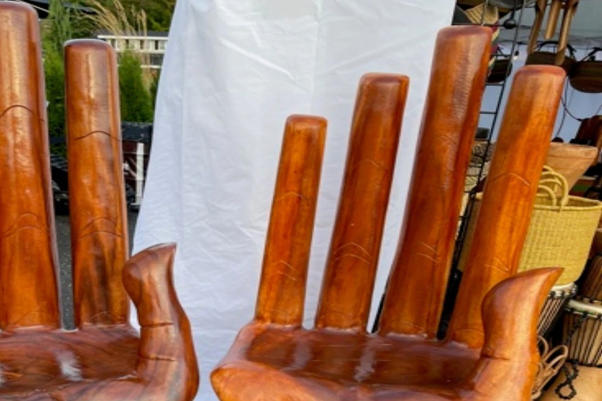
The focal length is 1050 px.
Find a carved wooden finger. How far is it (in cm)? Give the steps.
Location: (18, 166)
Endpoints: (7, 3), (30, 324)
Apparent size = √((30 - 7)² + (324 - 3)²) = 322 px
Real size ≈ 54.2 cm
Depth = focal length × real size / apparent size = 1050 × 54.2 / 322 = 176.7 cm
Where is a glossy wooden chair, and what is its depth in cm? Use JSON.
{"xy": [21, 371], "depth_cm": 162.6}
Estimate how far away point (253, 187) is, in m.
1.875
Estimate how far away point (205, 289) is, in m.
1.963
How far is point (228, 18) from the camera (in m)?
1.775
